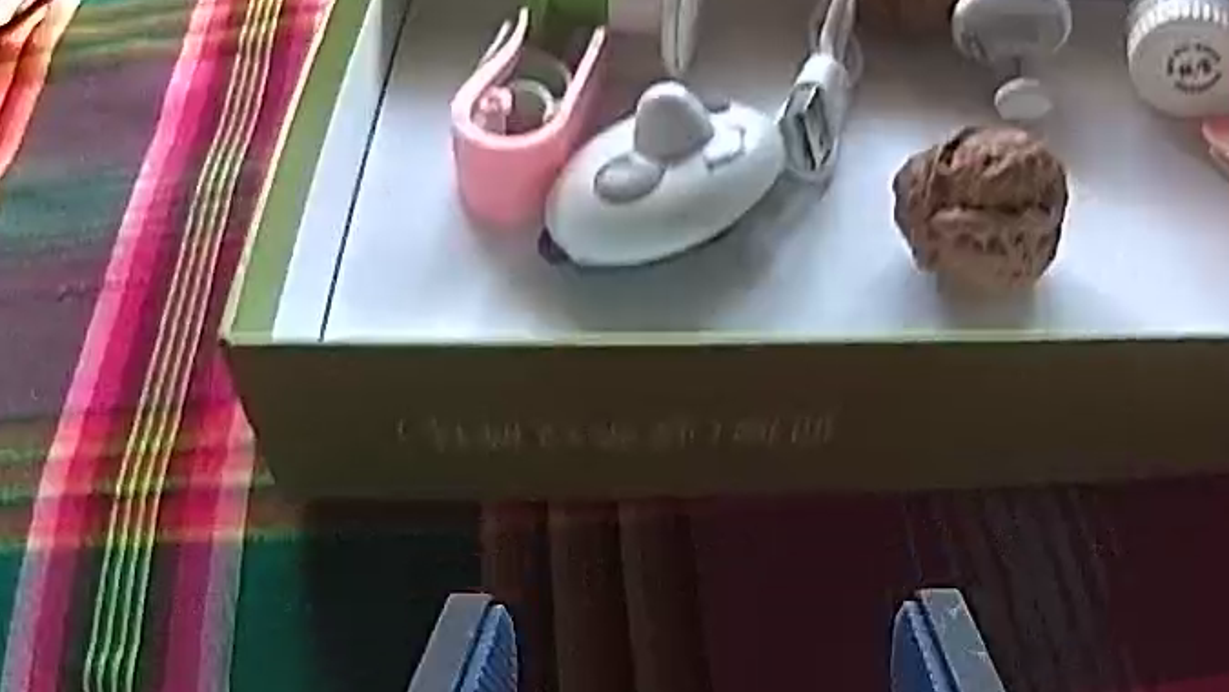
**Hey, how wide's the walnut located at (976, 206)? Answer in a sentence.**
The physical width of the walnut located at (976, 206) comes out to 2.9 cm.

**How far is it from the walnut located at (976, 206) over to the shallow green box located at (410, 354)? Answer in a sentence.**
The actual distance between the walnut located at (976, 206) and the shallow green box located at (410, 354) is close to 9.2 cm.

**Which object, the walnut located at (976, 206) or the shallow green box located at (410, 354), has more distance to the camera? Answer in a sentence.**
Of the walnut located at (976, 206) and the shallow green box located at (410, 354), the one farther from the camera is the walnut.

